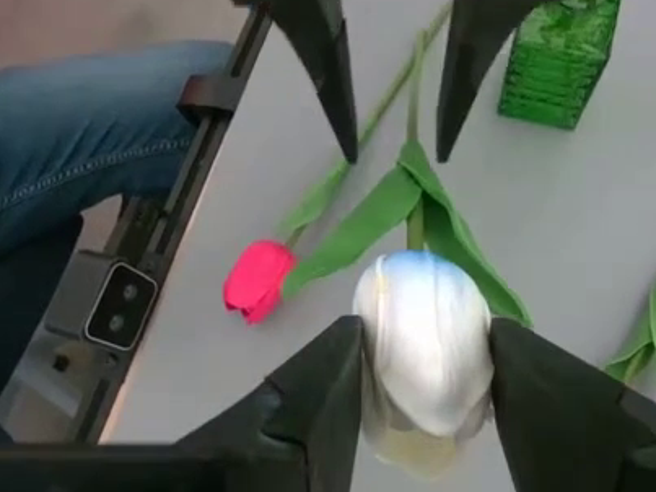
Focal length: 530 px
the white tulip at (422, 338) depth value: 97 mm
camera-to-surface at (243, 307) distance: 297 mm
depth reading for the surface at (588, 263): 294 mm
the surface at (82, 189) camera distance: 661 mm
the surface at (272, 489) observed depth: 46 mm
lens-to-surface at (593, 132) distance: 319 mm
